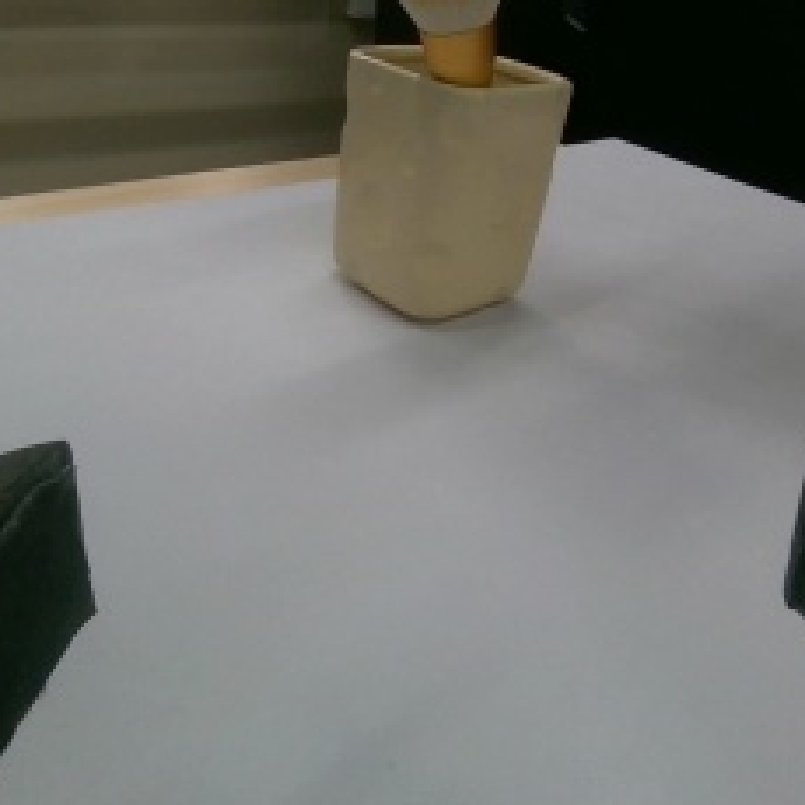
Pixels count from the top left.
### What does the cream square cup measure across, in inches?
3.8 inches.

